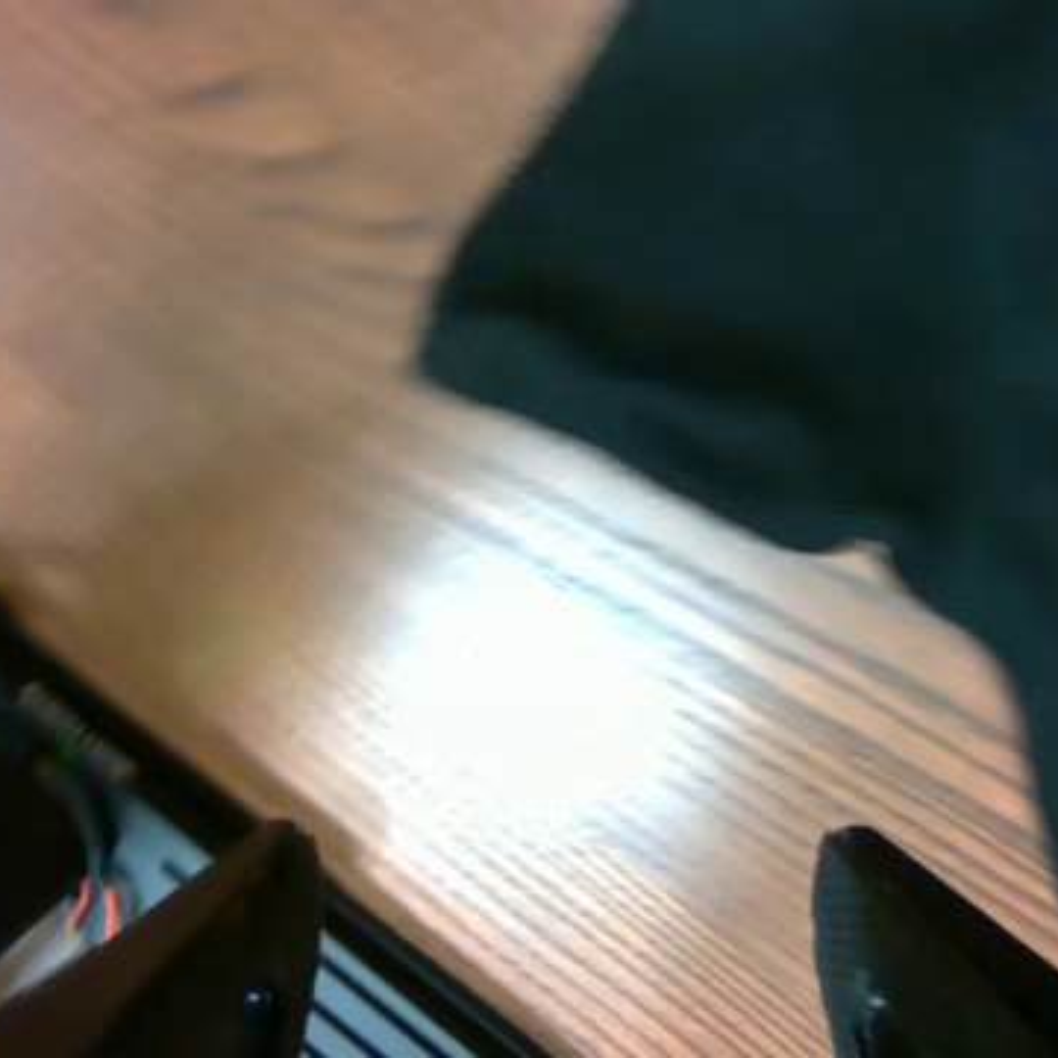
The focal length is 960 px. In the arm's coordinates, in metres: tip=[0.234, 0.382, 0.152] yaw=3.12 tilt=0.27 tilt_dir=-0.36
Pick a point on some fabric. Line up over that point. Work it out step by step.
Fabric: at (1006, 280)
Where the gripper would land: (727, 461)
Gap right in the picture ≈ 0.058 m
Gap up in the picture ≈ 0.046 m
Picture right, in the arm's axes = (cos(yaw), sin(yaw)) = (cos(3.12), sin(3.12)) = (-1.000, 0.022)
Picture up, in the arm's axes = (-sin(yaw), cos(yaw)) = (-0.022, -1.000)
Move = gap right × picture right + gap up × picture up = 0.058 × (-1.000, 0.022) + 0.046 × (-0.022, -1.000) = (-0.059, -0.045) m
Target = tip + move = (0.234, 0.382) + (-0.059, -0.045) = (0.175, 0.337) m
Distance to move = √((-0.059)² + (-0.045)²) = 0.074 m
Lined up before moving (within 0.02 m)? 0.074 ≥ 0.02, so no
